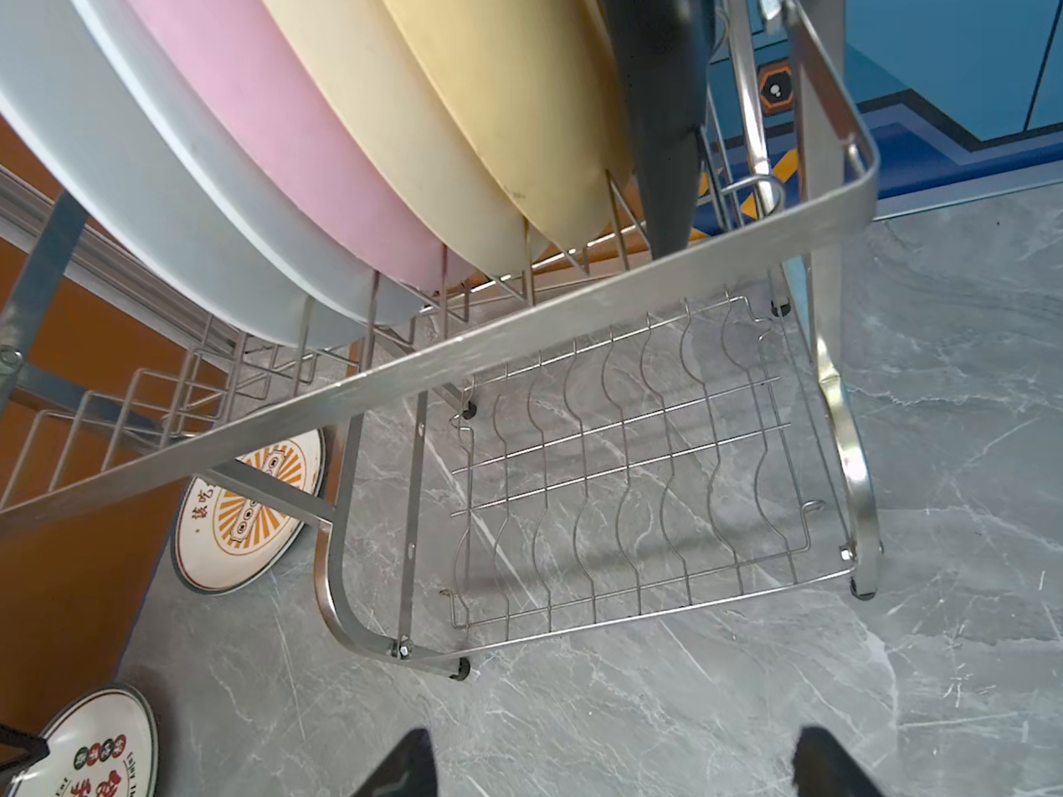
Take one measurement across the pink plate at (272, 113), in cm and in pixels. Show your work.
Actual size: about 1.8 cm
Edges: (236, 140), (313, 84)
Size in pixels = sqrt((313 - 236)^2 + (140 - 84)^2) = 95 px
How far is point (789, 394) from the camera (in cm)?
45.3
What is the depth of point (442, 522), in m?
0.52
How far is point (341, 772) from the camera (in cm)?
45.2
